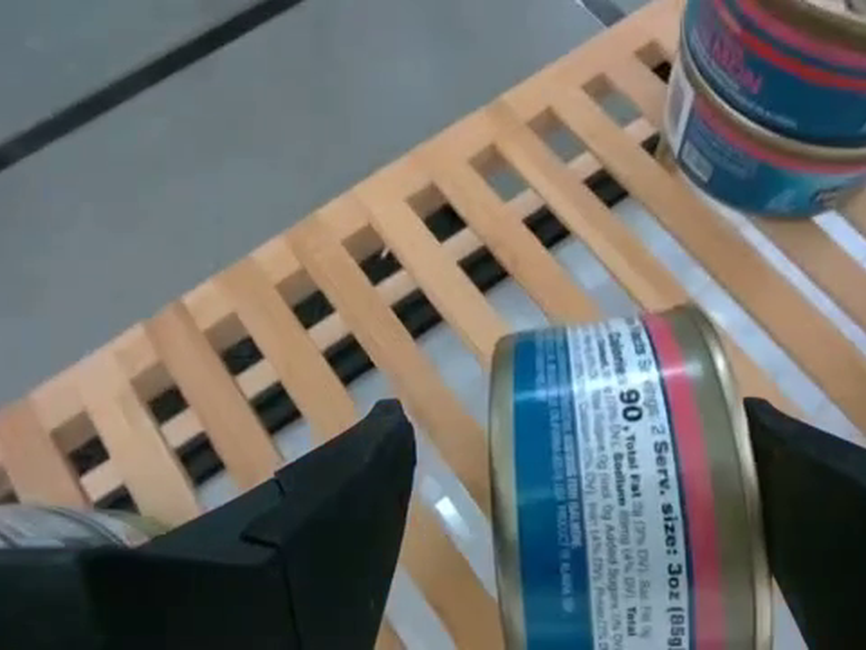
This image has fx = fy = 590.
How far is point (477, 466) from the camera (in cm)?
17.2
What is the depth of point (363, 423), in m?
0.10
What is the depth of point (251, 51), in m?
1.25
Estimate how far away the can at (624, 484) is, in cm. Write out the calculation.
True size ≈ 4.1 cm
Opposite edges: (493, 494), (755, 475)
Size in pixels = √((755 - 493)² + (494 - 475)²) = 263 px
Distance = focal length × true size / size in pixels = 590 × 4.1 / 263 = 9.2 cm
